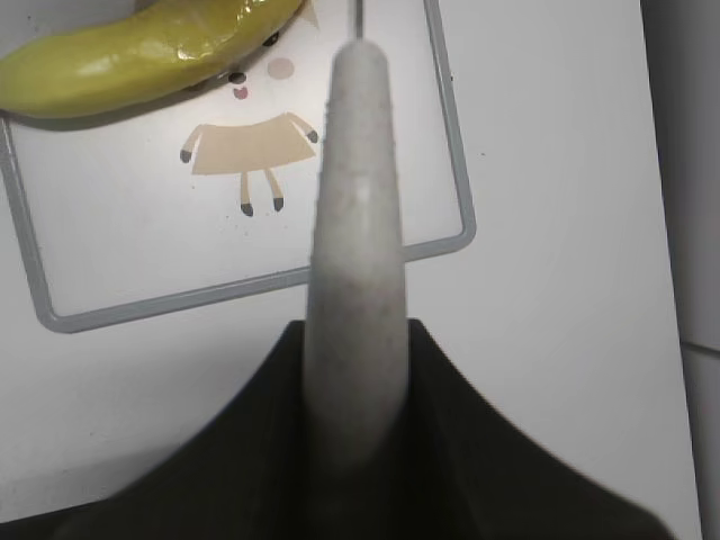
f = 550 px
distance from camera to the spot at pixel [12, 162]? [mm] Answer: 259
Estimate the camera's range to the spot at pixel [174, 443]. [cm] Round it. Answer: 28
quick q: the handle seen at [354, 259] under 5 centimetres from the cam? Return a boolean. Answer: false
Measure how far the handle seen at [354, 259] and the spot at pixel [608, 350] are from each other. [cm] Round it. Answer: 28
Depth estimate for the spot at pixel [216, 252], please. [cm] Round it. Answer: 28
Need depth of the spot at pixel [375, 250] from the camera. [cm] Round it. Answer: 9
